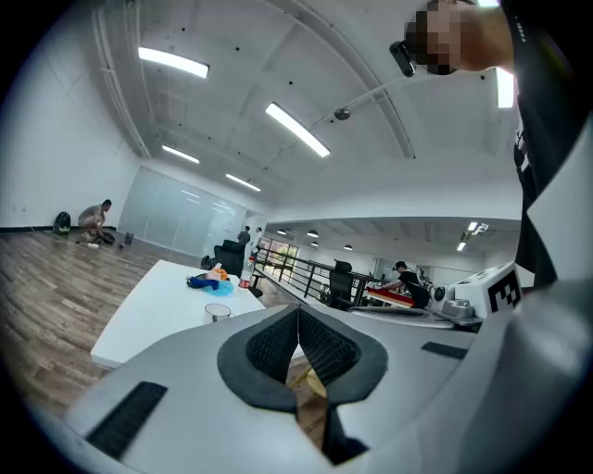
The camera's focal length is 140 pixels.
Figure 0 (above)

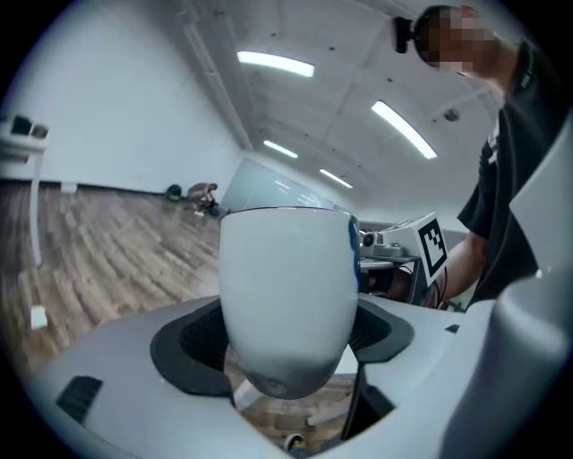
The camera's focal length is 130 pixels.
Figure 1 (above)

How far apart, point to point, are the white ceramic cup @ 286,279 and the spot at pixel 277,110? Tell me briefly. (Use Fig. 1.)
Roughly 4.93 meters.

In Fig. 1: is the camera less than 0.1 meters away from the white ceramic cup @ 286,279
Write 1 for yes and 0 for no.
1

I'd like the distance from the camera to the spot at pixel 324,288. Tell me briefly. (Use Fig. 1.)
About 0.06 meters from the camera.

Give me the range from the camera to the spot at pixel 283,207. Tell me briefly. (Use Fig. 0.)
Its depth is about 5.14 meters.

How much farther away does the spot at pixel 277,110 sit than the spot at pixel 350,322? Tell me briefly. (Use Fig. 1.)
Something like 3.30 meters.

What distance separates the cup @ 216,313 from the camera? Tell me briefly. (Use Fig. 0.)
I'd estimate 0.34 meters.

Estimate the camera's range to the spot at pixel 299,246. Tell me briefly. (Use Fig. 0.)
Approximately 5.77 meters.

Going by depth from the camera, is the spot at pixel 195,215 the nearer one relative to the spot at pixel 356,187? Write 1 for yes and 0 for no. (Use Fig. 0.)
0

